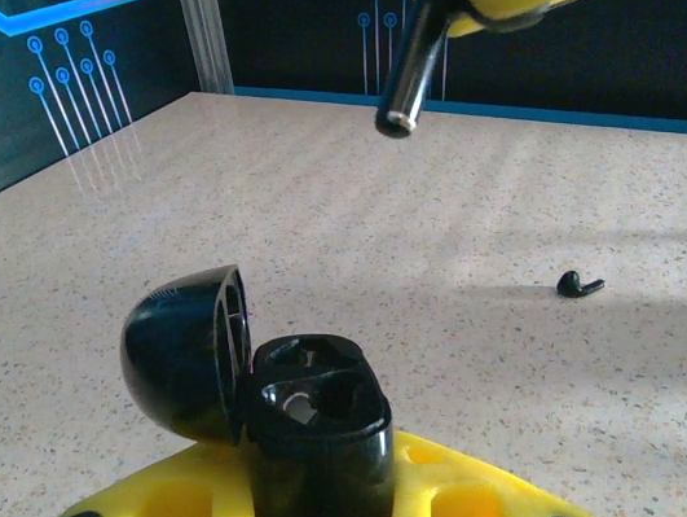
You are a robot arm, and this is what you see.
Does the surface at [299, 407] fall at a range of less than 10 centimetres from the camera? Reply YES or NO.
YES.
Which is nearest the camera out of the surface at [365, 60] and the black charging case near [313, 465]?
The black charging case near [313, 465].
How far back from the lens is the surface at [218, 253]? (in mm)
408 millimetres.
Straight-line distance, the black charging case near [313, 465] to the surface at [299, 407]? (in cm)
1.3 centimetres.
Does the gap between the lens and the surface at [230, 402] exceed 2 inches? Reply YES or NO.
YES.
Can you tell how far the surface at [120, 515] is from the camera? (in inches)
2.3 inches.
